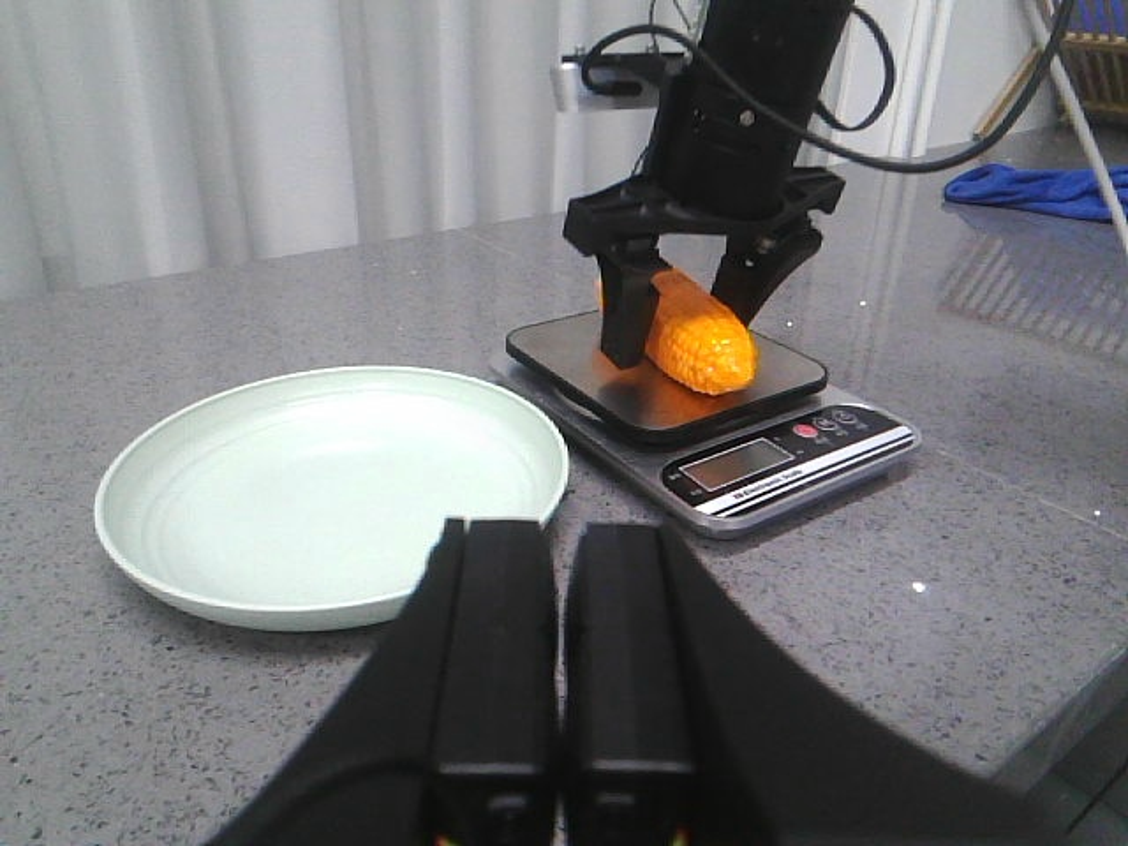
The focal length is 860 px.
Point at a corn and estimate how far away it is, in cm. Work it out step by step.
Pixel: (698, 344)
Edge pixels: (666, 374), (722, 303)
Size in the image = √((722 − 666)² + (374 − 303)²) = 90 px
Physical size ≈ 4.5 cm
Distance = focal length × physical size / size in the image = 860 × 4.5 / 90 = 43.0 cm
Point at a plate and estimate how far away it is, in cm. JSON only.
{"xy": [279, 506], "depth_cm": 38.8}
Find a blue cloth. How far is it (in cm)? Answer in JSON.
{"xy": [1047, 192], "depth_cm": 90.4}
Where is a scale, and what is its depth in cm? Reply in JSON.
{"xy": [730, 462], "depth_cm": 39.7}
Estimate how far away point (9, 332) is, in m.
0.592
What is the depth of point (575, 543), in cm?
37.0
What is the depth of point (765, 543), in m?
0.374
